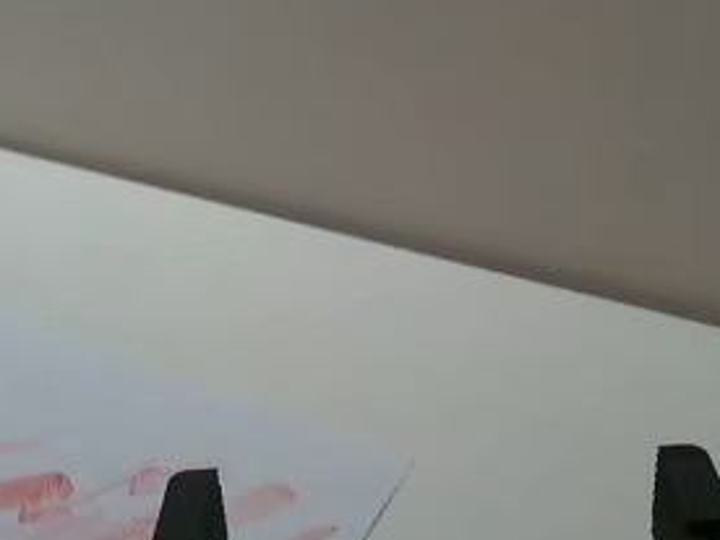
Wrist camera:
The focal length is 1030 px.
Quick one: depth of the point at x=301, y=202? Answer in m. Roughly 0.486 metres.
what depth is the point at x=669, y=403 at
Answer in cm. About 38.1 centimetres from the camera.
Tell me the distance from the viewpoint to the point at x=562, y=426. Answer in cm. The point at x=562, y=426 sits about 37.3 centimetres away.
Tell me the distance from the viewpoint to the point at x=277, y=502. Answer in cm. Roughly 34.6 centimetres.
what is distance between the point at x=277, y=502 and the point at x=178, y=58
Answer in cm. 22.0 centimetres or so.
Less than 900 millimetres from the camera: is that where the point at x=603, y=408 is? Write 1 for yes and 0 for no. 1
